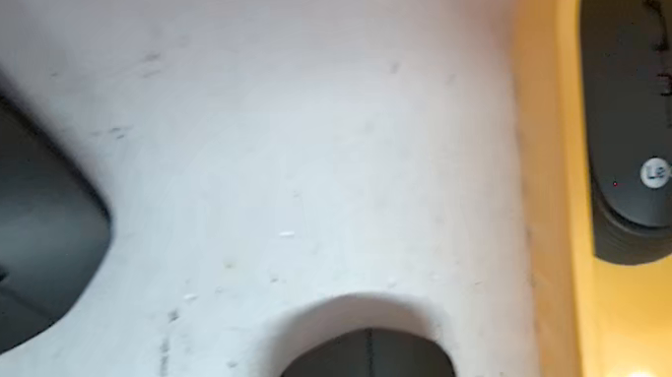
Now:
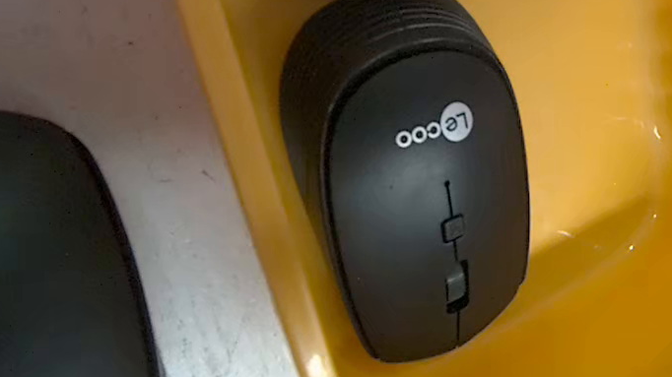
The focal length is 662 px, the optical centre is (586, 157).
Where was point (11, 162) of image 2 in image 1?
[418, 370]
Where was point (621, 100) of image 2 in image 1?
out of view
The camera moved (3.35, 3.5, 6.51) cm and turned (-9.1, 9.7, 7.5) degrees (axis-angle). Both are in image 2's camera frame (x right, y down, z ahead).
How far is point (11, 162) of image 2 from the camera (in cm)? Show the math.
In image 1: (418, 370)
Lens distortion: small, but non-square pixels can throw off triangulation
Depth by eye ≈ 12.5 cm
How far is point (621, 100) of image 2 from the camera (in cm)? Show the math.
In image 1: out of view, so can't triangulate
Depth by eye ≈ 24.1 cm
